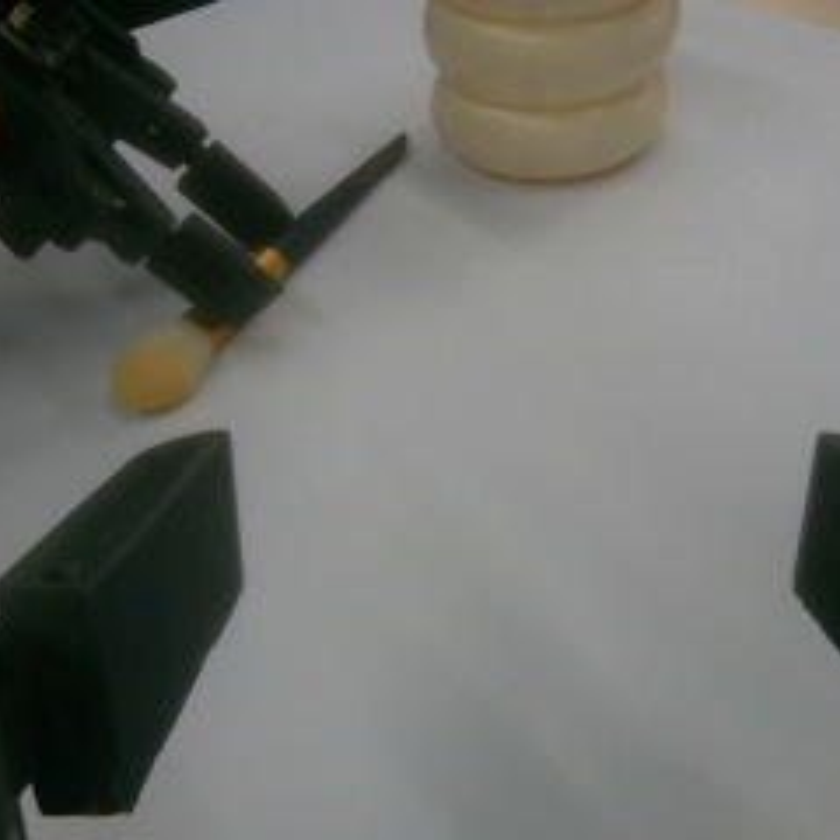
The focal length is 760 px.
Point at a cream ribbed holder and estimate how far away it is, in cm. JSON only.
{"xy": [547, 92], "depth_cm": 28.6}
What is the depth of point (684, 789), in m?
0.16
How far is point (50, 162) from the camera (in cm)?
20.9
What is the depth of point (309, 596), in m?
0.20
